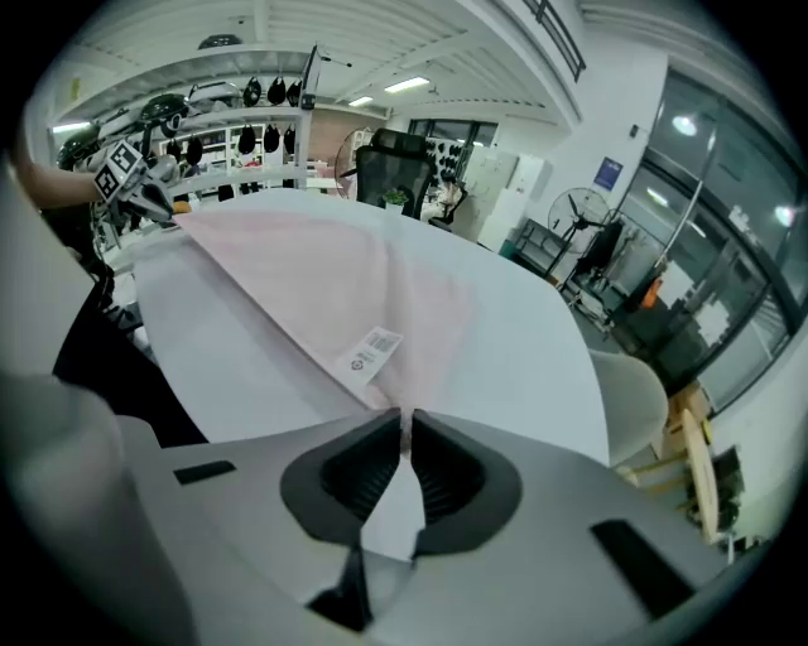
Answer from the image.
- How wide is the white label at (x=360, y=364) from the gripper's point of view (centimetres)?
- 3 centimetres
